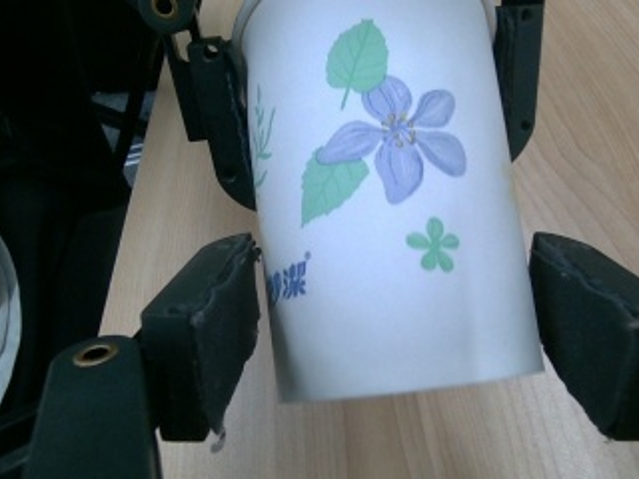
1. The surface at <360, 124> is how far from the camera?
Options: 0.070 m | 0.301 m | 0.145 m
0.070 m
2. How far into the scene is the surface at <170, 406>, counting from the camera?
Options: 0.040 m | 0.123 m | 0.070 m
0.070 m
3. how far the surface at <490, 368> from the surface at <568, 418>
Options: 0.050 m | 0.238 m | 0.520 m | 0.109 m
0.109 m
